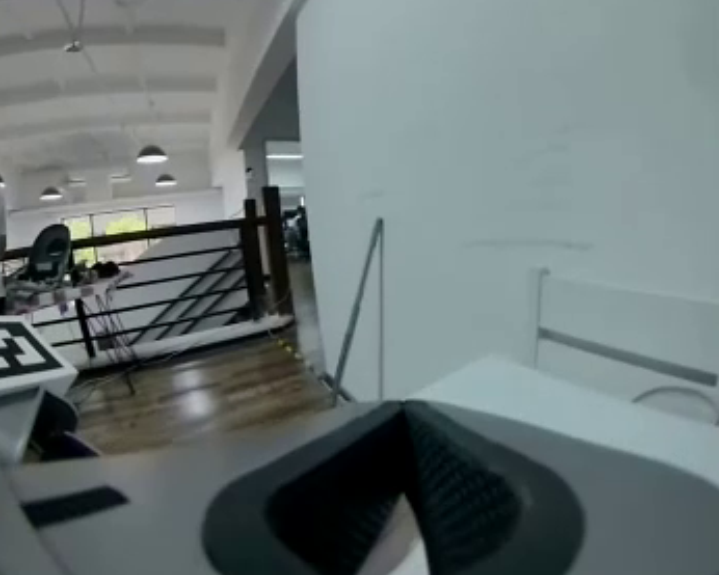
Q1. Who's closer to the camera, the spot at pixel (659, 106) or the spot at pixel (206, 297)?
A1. The spot at pixel (659, 106).

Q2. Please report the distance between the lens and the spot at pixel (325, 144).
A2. Approximately 1.29 meters.

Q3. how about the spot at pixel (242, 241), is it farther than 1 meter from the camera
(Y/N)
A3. Y.

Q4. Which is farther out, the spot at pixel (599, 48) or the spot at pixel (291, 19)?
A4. The spot at pixel (291, 19).

